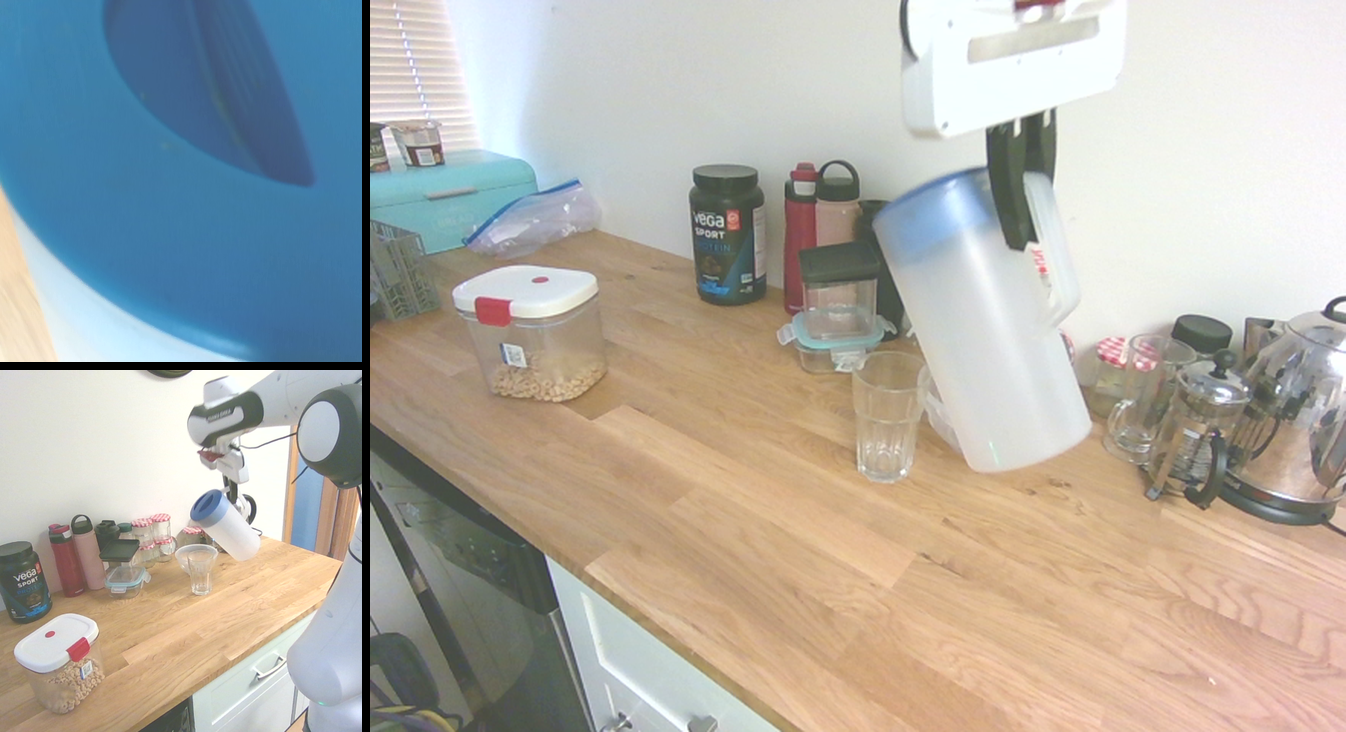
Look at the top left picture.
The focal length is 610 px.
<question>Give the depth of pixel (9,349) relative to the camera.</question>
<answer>0.447 m</answer>
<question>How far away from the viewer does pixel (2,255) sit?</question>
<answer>0.436 m</answer>
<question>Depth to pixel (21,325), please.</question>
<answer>0.446 m</answer>
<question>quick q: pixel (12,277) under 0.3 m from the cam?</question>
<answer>no</answer>
